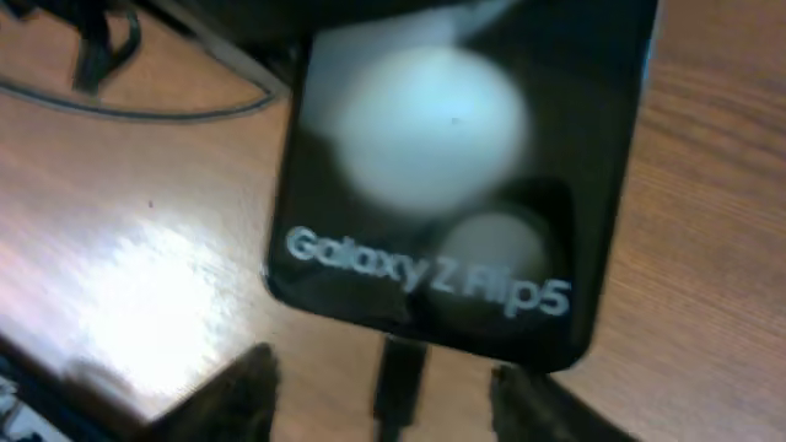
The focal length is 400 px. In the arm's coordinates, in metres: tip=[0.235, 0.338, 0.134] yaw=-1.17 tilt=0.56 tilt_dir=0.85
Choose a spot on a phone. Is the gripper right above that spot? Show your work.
Phone: at (455, 163)
Where the gripper would land: (455, 297)
Error right in the picture ≈ 0.017 m
Error up in the picture ≈ 0.046 m
Picture right, in the arm's axes = (cos(yaw), sin(yaw)) = (cos(-1.17), sin(-1.17)) = (0.390, -0.921)
Picture up, in the arm's axes = (-sin(yaw), cos(yaw)) = (0.921, 0.390)
Move = error right × picture right + error up × picture up = 0.017 × (0.390, -0.921) + 0.046 × (0.921, 0.390) = (0.049, 0.002) m
Target = tip + move = (0.235, 0.338) + (0.049, 0.002) = (0.284, 0.340) m
Distance to move = √(0.049² + 0.002²) = 0.049 m
Lined up (within 0.02 m)? 0.049 ≥ 0.02, so no
